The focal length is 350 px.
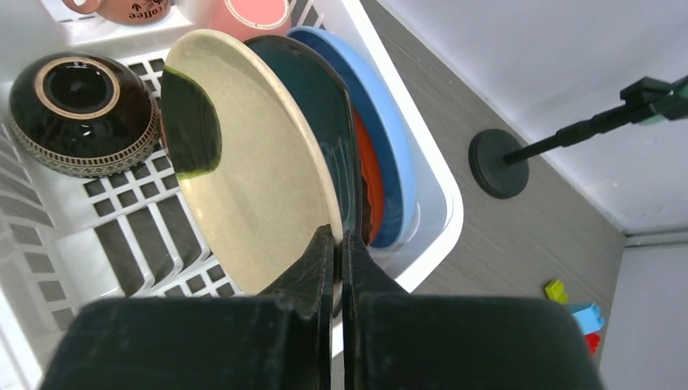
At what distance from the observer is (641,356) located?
0.518m

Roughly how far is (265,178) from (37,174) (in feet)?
0.856

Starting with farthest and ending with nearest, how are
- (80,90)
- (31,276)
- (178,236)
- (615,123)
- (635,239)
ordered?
(635,239) → (615,123) → (178,236) → (80,90) → (31,276)

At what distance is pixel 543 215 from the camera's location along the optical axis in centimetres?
55.7

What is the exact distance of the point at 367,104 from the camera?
22.2 cm

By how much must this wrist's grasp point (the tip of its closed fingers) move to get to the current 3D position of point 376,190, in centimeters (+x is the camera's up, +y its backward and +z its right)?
(2.1, -8.9, 2.3)

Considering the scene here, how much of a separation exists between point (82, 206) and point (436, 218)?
31.7cm

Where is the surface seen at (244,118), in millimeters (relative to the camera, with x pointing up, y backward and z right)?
(38, -172, -50)

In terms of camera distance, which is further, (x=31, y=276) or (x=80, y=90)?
(x=80, y=90)

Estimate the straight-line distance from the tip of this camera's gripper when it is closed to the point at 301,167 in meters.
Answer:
0.034

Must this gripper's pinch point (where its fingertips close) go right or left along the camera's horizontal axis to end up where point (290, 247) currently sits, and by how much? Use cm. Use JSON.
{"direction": "left", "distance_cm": 2.5}

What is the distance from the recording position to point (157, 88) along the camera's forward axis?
355 millimetres

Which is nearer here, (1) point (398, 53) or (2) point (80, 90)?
(2) point (80, 90)

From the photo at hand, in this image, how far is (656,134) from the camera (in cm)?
49.1

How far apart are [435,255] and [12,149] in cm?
37.0

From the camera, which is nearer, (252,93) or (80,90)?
(252,93)

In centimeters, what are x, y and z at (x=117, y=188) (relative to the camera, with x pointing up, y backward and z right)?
(0.7, -32.4, -21.3)

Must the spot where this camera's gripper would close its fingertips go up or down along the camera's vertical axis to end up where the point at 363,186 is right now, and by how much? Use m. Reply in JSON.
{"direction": "up", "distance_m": 0.023}

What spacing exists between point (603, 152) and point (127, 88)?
650 mm

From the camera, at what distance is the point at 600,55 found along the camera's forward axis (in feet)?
1.472

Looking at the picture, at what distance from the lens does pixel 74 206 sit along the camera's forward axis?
0.311 meters

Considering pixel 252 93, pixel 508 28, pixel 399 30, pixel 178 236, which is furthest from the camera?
pixel 399 30

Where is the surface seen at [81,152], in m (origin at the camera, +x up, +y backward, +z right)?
(0.036, -0.282, -0.215)

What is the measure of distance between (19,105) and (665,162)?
76.8cm

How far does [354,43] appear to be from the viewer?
1.018 feet

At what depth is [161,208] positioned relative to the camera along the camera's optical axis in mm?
340

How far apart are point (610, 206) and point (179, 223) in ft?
2.289
